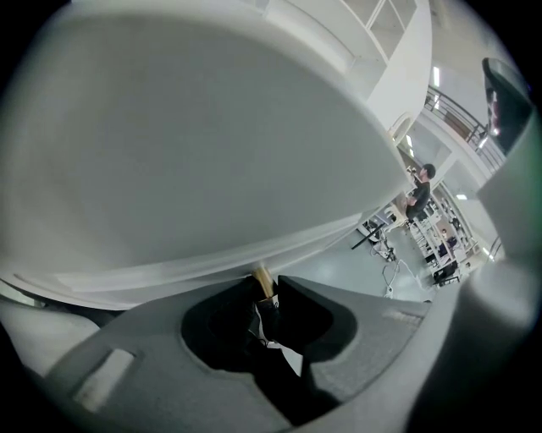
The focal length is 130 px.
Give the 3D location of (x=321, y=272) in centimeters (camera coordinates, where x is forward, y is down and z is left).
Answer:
(85.8, 43.4, -38.3)

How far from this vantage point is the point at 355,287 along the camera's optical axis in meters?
0.87

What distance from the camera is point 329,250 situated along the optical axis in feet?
3.27

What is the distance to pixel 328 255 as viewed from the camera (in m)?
0.96

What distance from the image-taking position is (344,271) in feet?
3.04

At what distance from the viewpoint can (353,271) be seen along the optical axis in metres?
0.95

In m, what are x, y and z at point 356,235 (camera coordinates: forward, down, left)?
(1.239, 0.235, -0.951)

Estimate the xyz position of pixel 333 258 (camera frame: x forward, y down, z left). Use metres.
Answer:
(0.965, 0.367, -0.528)

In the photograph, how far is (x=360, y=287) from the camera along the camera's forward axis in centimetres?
88.8

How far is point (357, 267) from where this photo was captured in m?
0.99

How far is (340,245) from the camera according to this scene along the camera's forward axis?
1.08m

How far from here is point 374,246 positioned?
1228 millimetres
